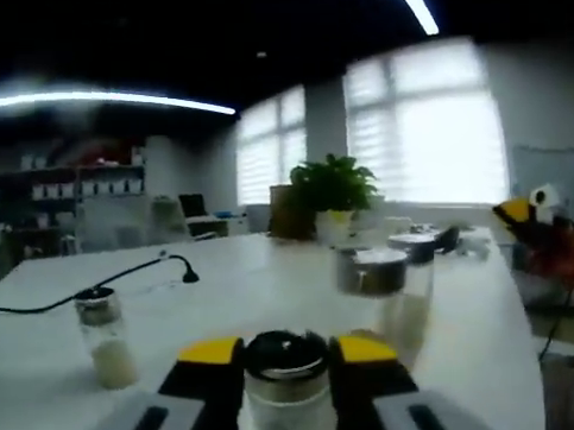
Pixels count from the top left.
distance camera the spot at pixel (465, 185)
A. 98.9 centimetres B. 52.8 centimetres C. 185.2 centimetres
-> C. 185.2 centimetres
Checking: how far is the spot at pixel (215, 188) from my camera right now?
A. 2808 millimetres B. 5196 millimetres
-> B. 5196 millimetres
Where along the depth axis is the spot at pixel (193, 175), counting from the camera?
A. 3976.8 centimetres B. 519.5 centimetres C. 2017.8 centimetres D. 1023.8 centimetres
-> B. 519.5 centimetres
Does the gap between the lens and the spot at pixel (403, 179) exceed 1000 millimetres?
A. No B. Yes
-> B. Yes
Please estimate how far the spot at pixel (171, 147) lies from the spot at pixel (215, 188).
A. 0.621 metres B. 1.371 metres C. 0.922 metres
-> B. 1.371 metres
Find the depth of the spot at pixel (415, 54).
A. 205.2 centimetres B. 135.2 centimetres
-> A. 205.2 centimetres
